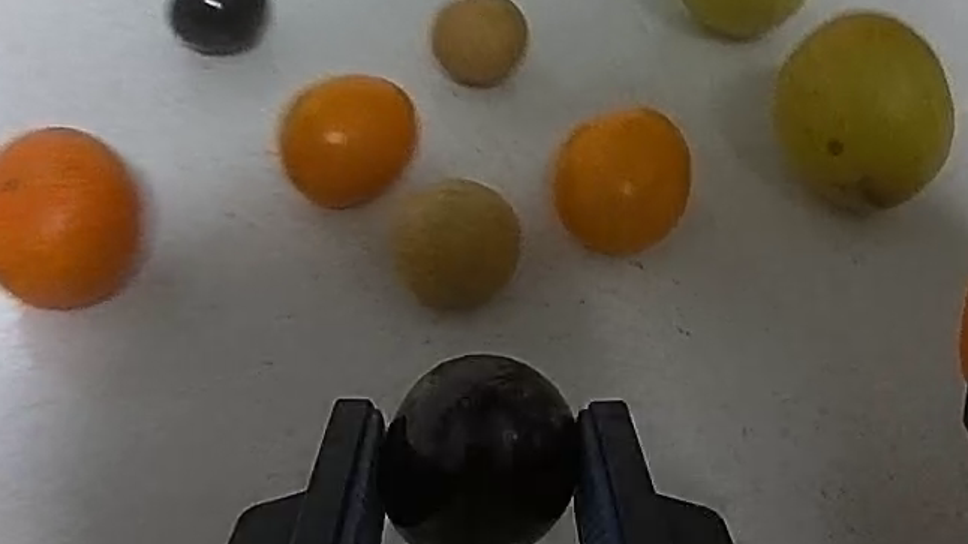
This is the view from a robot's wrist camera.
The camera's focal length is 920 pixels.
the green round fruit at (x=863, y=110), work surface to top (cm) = 5
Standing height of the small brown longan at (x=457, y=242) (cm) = 2
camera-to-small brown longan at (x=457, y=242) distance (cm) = 19
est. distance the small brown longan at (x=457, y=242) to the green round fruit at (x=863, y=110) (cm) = 10
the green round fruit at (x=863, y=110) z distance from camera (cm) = 20
